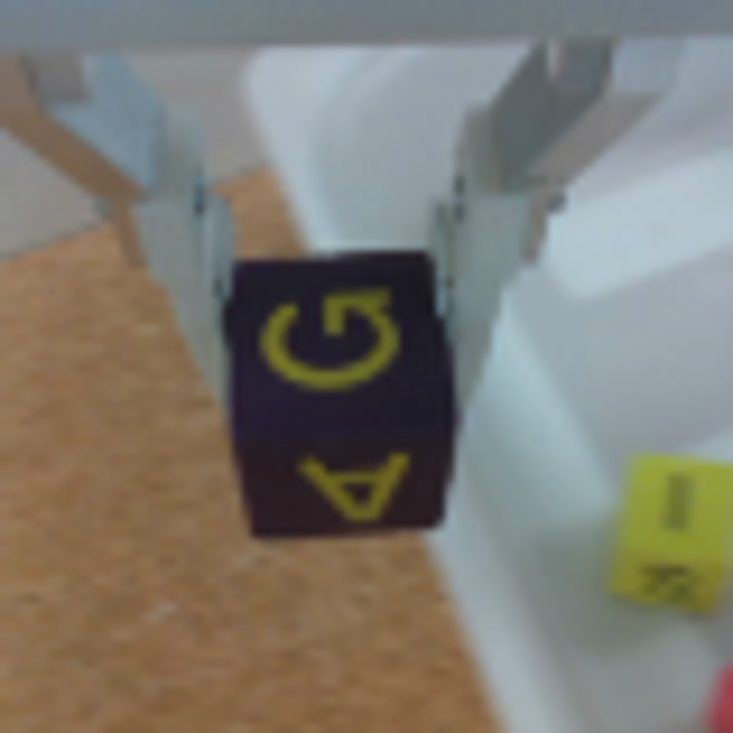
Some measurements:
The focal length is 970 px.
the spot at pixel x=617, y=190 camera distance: 42.6 cm
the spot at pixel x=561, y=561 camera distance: 34.2 cm
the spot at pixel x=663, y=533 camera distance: 31.0 cm
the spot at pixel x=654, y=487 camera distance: 31.8 cm
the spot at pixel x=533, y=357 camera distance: 38.2 cm
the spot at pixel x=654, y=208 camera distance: 41.7 cm
